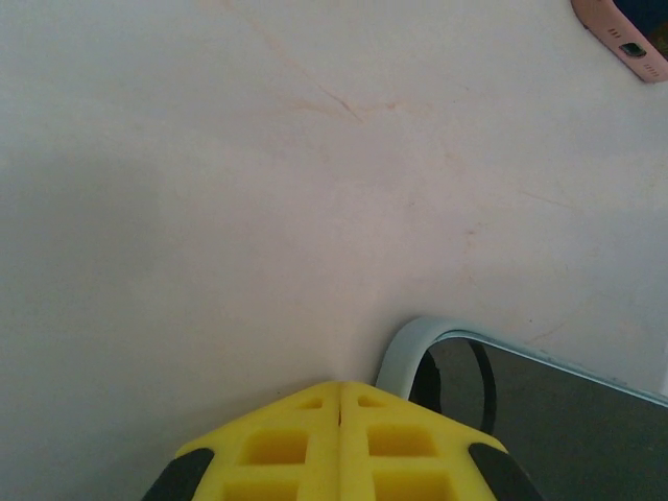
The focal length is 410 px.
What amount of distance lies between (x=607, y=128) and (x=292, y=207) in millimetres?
134

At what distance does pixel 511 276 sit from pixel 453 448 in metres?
0.077

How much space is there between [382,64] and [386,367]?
7.1 centimetres

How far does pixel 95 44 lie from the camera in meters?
0.064

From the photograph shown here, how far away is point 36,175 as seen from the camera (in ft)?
0.202

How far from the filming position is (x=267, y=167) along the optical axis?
3.20 inches

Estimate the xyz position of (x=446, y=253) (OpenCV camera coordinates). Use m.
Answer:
(0.030, 0.001, 0.110)

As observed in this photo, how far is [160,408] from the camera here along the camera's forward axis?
0.073 metres

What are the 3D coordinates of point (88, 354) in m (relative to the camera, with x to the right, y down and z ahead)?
(-0.040, 0.017, 0.067)

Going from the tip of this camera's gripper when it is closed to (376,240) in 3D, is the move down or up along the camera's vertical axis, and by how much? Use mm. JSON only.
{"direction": "up", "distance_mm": 37}

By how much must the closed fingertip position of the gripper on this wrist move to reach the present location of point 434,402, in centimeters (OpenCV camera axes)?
(2.2, 0.2, 0.5)

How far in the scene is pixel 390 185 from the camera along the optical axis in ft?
0.322

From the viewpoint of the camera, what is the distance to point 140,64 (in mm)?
68

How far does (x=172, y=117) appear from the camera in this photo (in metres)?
0.071

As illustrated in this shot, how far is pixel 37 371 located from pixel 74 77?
0.151ft

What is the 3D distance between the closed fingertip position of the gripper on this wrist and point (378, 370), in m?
0.012

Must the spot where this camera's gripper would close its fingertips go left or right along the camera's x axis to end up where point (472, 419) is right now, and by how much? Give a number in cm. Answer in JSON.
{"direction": "right", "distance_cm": 3.4}

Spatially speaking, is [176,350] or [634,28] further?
[634,28]

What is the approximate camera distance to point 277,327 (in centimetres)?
8.5

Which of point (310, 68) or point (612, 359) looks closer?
point (310, 68)

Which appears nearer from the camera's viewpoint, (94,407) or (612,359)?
(94,407)

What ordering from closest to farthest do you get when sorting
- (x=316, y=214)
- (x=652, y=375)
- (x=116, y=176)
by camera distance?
(x=116, y=176)
(x=316, y=214)
(x=652, y=375)

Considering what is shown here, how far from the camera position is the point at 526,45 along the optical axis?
12.2 centimetres

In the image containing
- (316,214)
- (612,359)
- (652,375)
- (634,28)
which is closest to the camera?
(316,214)

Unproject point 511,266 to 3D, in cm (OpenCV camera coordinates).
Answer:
(5.4, 0.5, 12.5)

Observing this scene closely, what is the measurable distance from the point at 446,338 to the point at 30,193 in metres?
0.088

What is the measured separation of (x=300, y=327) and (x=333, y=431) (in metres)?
0.025
